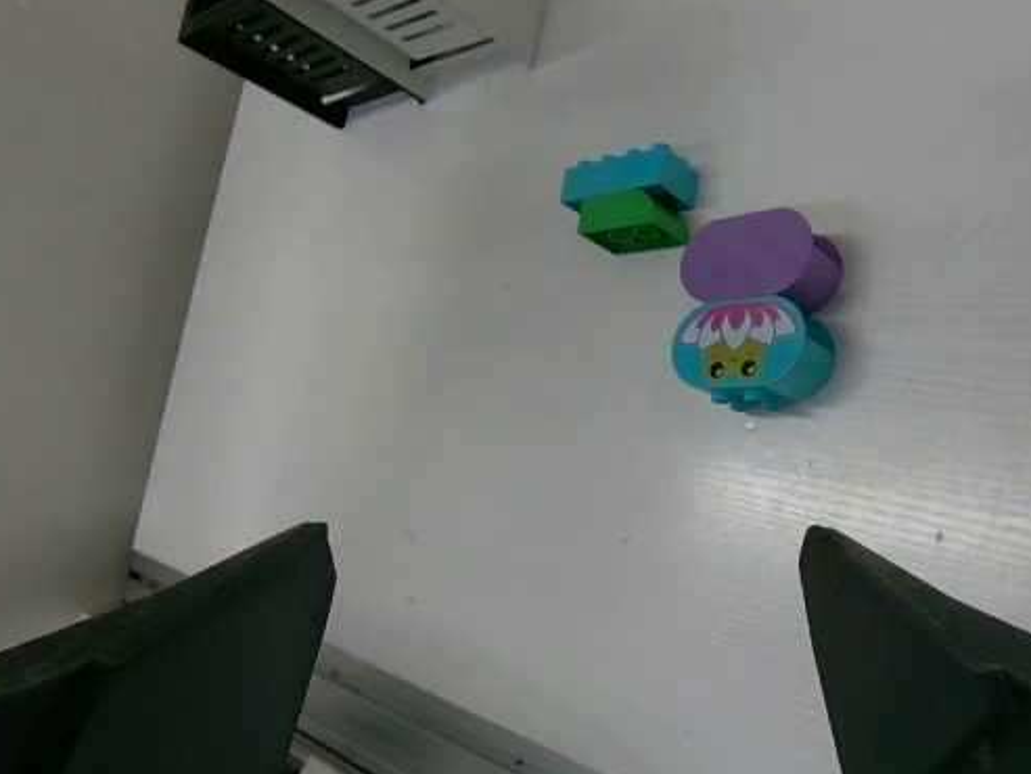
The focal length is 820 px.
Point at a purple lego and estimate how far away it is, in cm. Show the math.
Pixel: (770, 252)
Opposite edges: (687, 249), (841, 265)
Span in pixels = √((841 − 687)² + (265 − 249)²) = 155 px
Actual span ≈ 6.6 cm
Depth = focal length × actual span ÷ span in pixels = 820 × 6.6 ÷ 155 = 34.9 cm
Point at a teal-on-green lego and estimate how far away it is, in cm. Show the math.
Pixel: (657, 172)
Opposite edges: (565, 176), (699, 176)
Span in pixels = 699 − 565 = 134 px
Actual span ≈ 6.9 cm
Depth = focal length × actual span ÷ span in pixels = 820 × 6.9 ÷ 134 = 42.2 cm
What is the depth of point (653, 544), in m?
0.387
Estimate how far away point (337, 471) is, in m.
0.560
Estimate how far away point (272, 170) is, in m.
0.707
